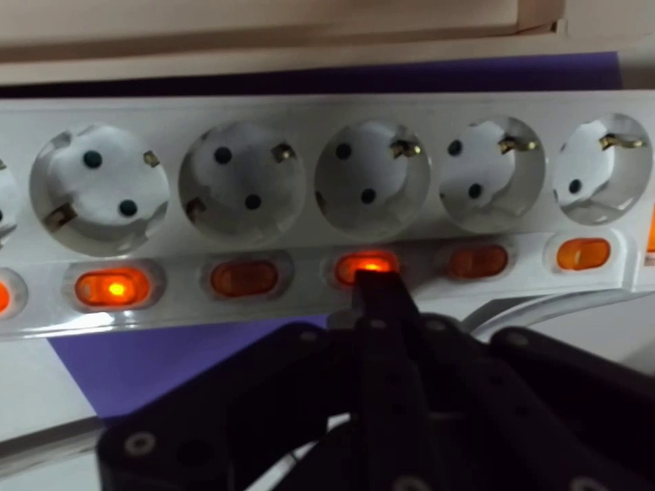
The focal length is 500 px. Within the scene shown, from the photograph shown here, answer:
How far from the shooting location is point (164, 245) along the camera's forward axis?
0.502ft

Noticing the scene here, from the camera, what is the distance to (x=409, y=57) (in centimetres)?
16.8

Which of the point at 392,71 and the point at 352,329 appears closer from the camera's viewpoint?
the point at 352,329

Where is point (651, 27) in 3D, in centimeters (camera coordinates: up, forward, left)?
(7.6, 18.4, -11.2)

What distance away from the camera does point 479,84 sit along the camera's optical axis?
0.617 feet

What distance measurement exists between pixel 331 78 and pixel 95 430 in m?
0.17

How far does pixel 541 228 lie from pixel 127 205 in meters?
0.14

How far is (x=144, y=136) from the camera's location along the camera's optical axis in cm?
14.2

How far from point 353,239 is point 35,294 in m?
0.10

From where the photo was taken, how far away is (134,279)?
153mm

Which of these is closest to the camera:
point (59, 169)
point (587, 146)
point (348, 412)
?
point (348, 412)

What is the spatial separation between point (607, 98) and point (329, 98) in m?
0.09

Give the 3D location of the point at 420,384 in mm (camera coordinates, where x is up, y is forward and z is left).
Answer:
(-27, 99, -18)

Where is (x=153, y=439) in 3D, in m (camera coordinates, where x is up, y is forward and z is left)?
(-0.033, 0.084, 0.030)

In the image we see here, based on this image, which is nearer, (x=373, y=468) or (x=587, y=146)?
(x=373, y=468)

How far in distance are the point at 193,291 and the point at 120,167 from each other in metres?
0.05

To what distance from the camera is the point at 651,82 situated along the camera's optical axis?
8.91 inches

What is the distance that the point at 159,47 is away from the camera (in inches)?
6.62

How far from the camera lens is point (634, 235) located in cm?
19.4

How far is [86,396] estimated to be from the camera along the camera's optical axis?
19.7 centimetres

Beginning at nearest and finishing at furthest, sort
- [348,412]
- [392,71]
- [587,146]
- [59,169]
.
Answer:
[348,412]
[59,169]
[392,71]
[587,146]

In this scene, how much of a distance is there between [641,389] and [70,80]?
166mm

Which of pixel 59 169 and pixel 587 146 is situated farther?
pixel 587 146
